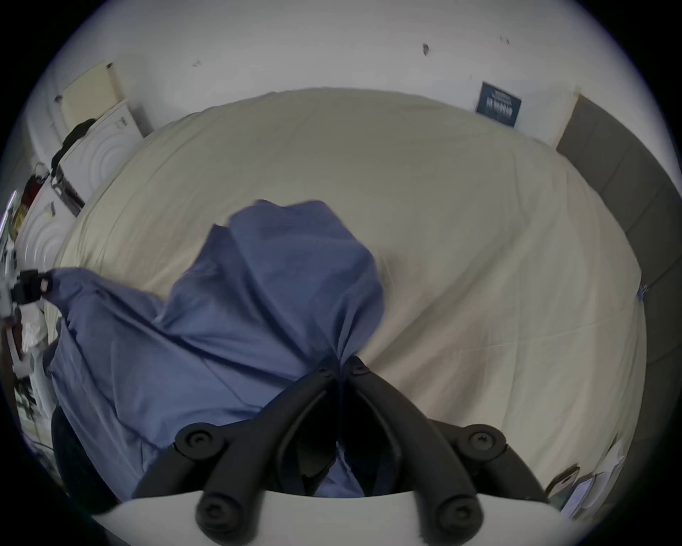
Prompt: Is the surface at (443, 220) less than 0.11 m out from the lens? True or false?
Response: false

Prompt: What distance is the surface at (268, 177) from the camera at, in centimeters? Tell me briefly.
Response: The surface at (268, 177) lies at roughly 21.4 cm from the camera.

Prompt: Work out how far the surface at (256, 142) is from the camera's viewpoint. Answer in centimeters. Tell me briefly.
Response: The depth of the surface at (256, 142) is 27.3 cm.

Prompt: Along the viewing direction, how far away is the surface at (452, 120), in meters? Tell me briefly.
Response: The distance from the camera to the surface at (452, 120) is 0.323 m.

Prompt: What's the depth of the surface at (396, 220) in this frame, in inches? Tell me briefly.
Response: From the lens, the surface at (396, 220) is about 6.8 in away.

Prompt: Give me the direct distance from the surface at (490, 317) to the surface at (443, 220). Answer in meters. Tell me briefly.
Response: The Euclidean distance from the surface at (490, 317) to the surface at (443, 220) measures 0.097 m.

